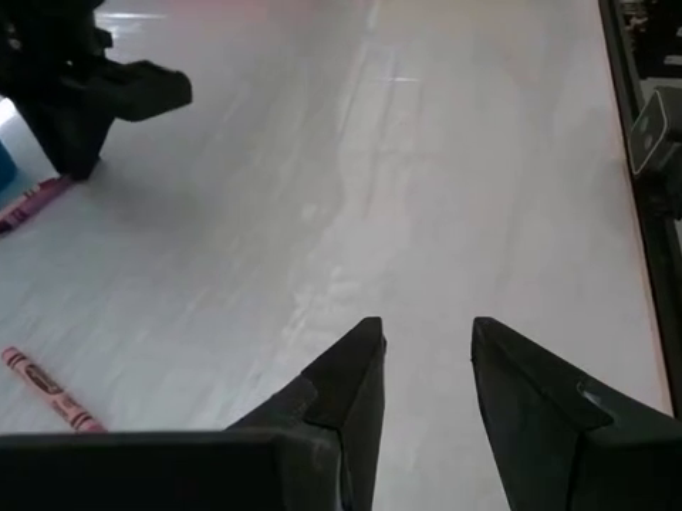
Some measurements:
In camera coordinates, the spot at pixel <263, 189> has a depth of 32.7 centimeters.
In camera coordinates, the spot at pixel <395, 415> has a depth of 22.6 centimeters.
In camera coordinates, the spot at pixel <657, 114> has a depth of 26.7 centimeters.
